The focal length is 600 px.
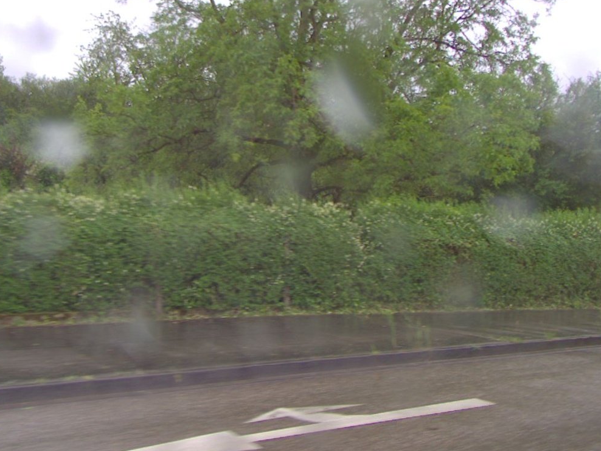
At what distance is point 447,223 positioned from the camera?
51.9 feet

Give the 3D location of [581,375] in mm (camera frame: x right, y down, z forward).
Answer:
(3444, 1806, 8105)

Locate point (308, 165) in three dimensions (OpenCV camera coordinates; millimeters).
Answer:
(271, -2485, 26425)

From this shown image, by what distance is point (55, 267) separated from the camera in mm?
10217

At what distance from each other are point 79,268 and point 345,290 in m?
6.07

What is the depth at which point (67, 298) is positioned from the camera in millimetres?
10648

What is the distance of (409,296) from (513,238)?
3683 millimetres

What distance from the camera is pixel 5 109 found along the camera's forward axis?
219ft

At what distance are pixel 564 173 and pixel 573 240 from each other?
9963 millimetres

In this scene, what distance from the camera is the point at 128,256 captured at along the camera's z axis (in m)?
11.1

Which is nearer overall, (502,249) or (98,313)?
(98,313)

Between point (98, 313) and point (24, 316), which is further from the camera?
point (98, 313)

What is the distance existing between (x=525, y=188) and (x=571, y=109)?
3117 millimetres

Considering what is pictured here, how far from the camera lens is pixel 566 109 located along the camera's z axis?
24.1 meters

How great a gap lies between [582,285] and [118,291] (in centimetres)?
1342

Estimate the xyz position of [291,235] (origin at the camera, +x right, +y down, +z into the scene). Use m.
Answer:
(-0.23, 0.22, 13.07)

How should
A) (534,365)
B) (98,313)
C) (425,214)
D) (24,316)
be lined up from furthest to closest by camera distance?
1. (425,214)
2. (98,313)
3. (24,316)
4. (534,365)

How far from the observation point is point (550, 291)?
17348mm

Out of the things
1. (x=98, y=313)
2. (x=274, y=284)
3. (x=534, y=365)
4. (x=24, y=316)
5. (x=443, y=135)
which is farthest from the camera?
(x=443, y=135)

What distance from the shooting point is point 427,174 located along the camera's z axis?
1794 cm

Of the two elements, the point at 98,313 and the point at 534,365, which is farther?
the point at 98,313

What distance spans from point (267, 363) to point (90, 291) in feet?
13.5

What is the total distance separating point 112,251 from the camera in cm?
1082
